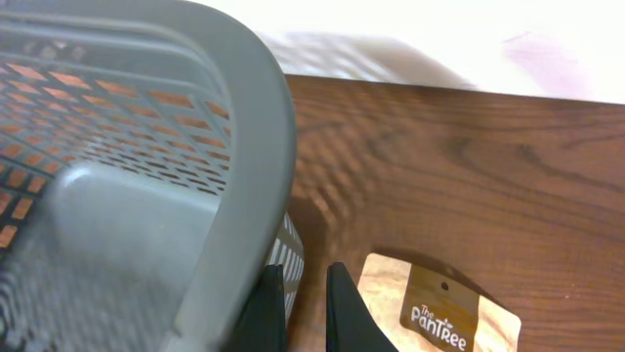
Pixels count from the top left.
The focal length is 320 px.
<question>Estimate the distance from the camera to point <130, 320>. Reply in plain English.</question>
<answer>The camera is separated from point <130, 320> by 349 millimetres.</answer>
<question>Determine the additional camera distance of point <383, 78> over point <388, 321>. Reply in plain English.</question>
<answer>Along the viewing axis, point <383, 78> lies beyond point <388, 321> by 134 millimetres.</answer>
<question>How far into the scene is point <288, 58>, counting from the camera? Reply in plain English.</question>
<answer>The distance from the camera to point <288, 58> comes out to 418 millimetres.</answer>
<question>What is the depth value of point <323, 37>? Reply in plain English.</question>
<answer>The distance from the camera to point <323, 37> is 365 millimetres.</answer>
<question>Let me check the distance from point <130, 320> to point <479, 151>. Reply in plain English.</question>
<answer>Taking depth into account, point <130, 320> and point <479, 151> are 436 millimetres apart.</answer>
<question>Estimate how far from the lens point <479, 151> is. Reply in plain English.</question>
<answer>The distance between the lens and point <479, 151> is 359 millimetres.</answer>
